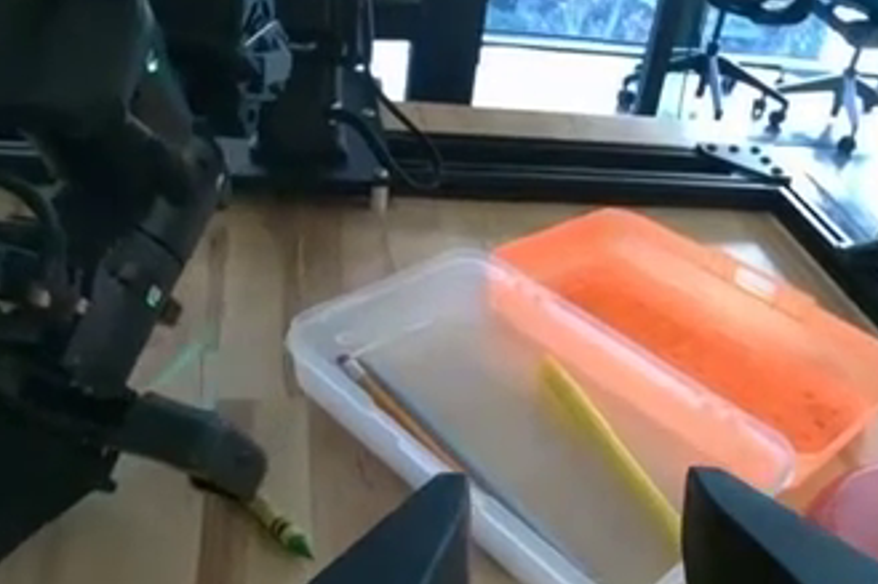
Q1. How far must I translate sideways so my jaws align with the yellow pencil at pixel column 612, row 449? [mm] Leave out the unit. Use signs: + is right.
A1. 45

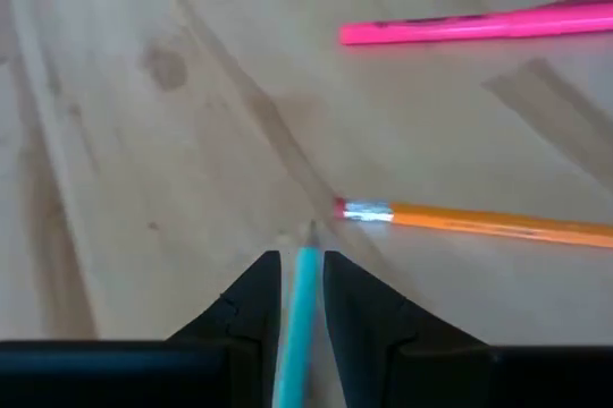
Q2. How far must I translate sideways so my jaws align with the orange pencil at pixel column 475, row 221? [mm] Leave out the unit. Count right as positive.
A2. 61

